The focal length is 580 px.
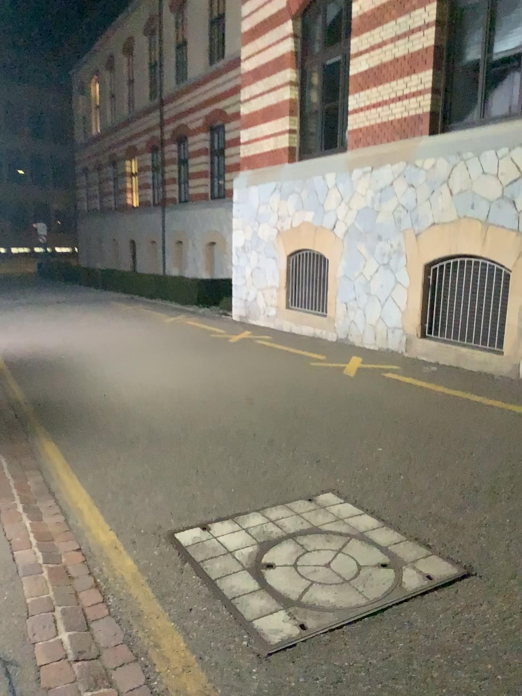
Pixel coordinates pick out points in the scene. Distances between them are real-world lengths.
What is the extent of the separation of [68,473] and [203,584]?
5.67ft

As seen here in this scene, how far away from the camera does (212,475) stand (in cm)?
387

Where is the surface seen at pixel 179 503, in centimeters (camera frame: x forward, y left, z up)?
(346, 48, -98)

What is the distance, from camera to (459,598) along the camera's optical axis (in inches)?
98.0

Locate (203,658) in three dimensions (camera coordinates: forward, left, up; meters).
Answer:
(2.15, 0.21, -1.18)

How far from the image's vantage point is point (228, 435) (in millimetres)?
4676

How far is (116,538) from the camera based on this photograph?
3037 millimetres

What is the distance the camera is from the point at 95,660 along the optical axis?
2109 millimetres

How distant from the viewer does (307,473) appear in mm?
3891

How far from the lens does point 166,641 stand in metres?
2.23

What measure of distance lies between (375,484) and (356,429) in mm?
1086

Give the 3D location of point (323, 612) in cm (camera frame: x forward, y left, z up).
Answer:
(238, -26, -112)

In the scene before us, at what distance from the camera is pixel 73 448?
4398mm

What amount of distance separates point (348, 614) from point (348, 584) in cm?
20

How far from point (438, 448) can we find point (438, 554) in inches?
60.8

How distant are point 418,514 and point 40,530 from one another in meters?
2.08

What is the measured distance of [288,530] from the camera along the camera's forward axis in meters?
3.06
